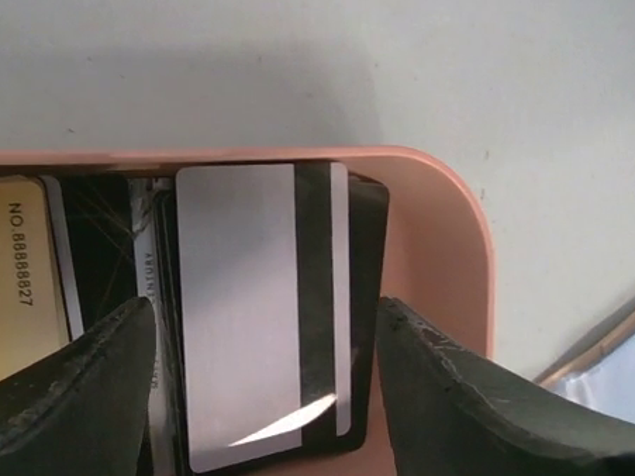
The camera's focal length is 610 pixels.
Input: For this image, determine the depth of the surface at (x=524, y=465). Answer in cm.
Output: Roughly 6.4 cm.
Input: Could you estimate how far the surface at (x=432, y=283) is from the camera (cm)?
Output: About 19.6 cm.
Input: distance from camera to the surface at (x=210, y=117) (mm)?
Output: About 176 mm from the camera.
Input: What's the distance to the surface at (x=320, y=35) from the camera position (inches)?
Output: 7.5 in.
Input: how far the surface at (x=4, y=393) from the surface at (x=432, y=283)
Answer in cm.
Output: Estimated: 13.8 cm.
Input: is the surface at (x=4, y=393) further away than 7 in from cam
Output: no
